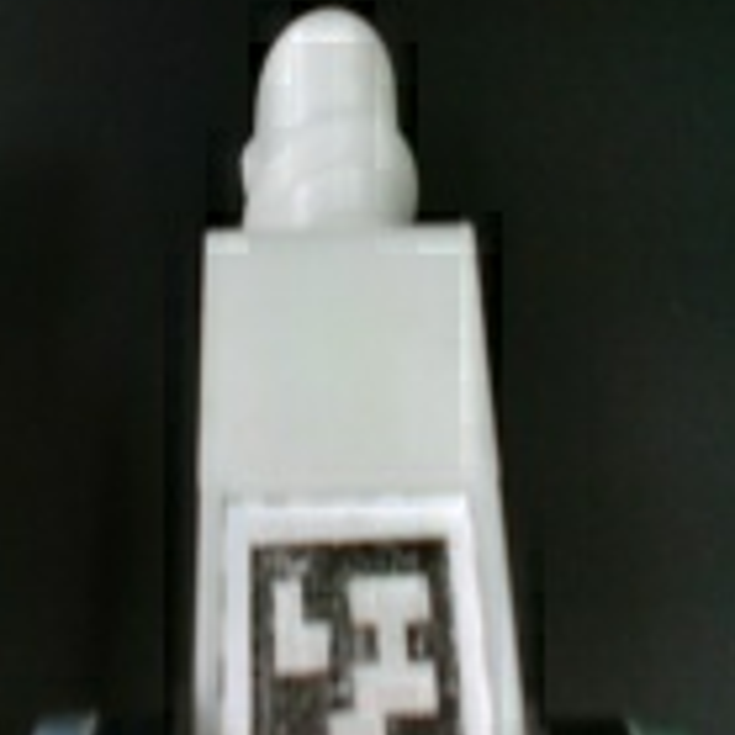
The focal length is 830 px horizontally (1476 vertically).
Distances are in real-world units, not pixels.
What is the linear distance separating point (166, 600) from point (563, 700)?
52 millimetres

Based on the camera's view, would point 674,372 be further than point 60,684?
Yes

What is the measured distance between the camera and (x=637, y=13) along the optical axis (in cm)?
15.2

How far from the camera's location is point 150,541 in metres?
0.11

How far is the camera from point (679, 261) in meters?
0.14

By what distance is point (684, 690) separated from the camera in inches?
4.46

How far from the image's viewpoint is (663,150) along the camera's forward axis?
0.466ft

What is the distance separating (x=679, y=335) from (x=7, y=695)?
10.0 cm

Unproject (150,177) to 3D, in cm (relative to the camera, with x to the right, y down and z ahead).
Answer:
(-3.5, -1.7, 13.1)

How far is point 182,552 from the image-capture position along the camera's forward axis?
0.366ft

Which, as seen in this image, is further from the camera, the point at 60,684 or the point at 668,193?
the point at 668,193

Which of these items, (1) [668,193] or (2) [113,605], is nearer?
(2) [113,605]

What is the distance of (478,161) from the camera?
0.453 feet

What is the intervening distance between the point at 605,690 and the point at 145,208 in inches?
3.06

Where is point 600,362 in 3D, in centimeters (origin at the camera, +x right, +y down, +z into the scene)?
(3.5, 0.0, 12.8)

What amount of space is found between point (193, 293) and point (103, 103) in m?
0.03

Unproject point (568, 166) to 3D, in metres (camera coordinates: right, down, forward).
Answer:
(0.033, -0.019, 0.139)

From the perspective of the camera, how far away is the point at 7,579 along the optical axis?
0.11 metres

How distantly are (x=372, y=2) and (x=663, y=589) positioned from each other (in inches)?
2.84

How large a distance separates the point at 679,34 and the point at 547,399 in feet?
0.17

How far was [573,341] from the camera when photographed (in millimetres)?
129
